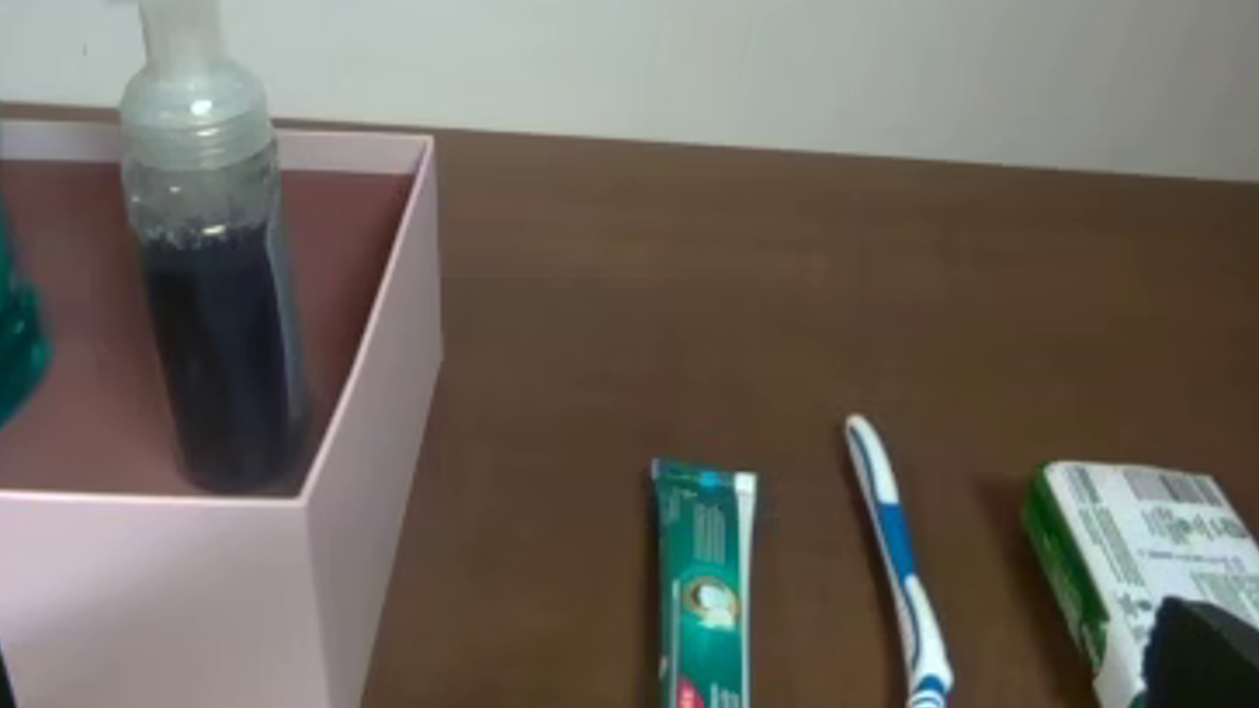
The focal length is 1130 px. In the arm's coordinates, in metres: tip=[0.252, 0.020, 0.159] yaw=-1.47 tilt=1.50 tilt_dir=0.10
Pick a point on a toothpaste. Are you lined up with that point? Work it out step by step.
Toothpaste: pixel (702, 643)
Spot straight below the gripper: below the image
Gap right in the image ≈ 0.041 m
Gap up in the image ≈ 0.142 m
Image right, in the arm's axes = (cos(yaw), sin(yaw)) = (cos(-1.47), sin(-1.47)) = (0.101, -0.995)
Image up, in the arm's axes = (-sin(yaw), cos(yaw)) = (0.995, 0.101)
Move = gap right * image right + gap up * image up = 0.041 * (0.101, -0.995) + 0.142 * (0.995, 0.101) = (0.145, -0.026) m
Target = tip + move = (0.252, 0.020) + (0.145, -0.026) = (0.397, -0.006) m
Distance to move = sqrt(0.145^2 + (-0.026)^2) = 0.147 m
Lined up (within 0.02 m)? 0.147 >= 0.02, so no
